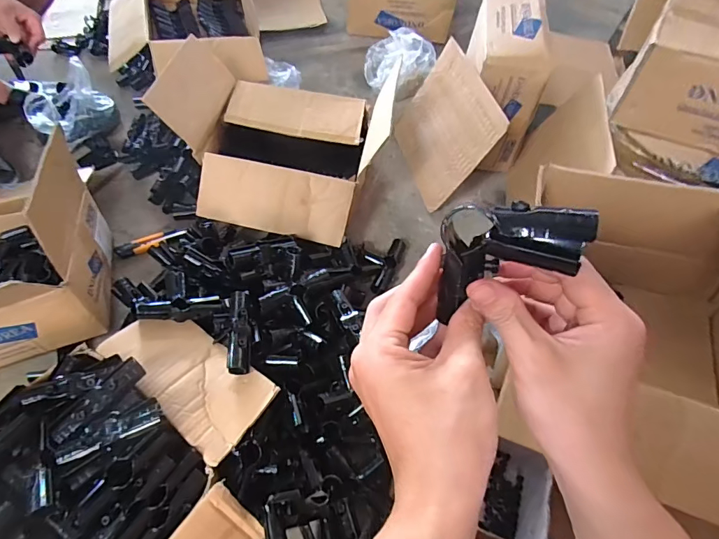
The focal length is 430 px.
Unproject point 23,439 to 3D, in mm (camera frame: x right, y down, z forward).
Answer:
(-433, 219, 515)

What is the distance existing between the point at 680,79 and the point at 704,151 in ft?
0.449

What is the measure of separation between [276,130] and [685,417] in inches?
34.21

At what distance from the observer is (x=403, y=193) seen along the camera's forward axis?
1.055m

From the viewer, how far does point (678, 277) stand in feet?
2.598

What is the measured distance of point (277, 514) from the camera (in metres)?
0.603

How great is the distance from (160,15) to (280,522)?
1292 millimetres

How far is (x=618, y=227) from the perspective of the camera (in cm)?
79.6

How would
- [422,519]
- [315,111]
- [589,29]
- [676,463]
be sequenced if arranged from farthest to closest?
[589,29], [315,111], [676,463], [422,519]

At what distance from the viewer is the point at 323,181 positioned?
851 millimetres

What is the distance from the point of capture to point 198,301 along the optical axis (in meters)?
0.694

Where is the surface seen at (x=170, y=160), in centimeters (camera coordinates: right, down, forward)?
(-44.0, -25.3, 95.5)

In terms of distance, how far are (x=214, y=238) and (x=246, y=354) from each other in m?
0.233

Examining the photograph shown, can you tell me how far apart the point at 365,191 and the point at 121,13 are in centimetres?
81.2

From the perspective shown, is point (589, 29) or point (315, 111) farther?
point (589, 29)

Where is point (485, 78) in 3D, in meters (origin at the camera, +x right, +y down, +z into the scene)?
(0.255, -0.394, 0.911)

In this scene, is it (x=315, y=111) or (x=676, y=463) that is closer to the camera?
(x=676, y=463)

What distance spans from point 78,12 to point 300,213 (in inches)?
48.05

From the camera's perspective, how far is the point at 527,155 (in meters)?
1.042

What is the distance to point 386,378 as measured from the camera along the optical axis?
23.9 cm

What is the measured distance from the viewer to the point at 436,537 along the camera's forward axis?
0.684ft

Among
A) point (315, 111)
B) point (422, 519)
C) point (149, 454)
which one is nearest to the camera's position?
point (422, 519)

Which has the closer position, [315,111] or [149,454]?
[149,454]
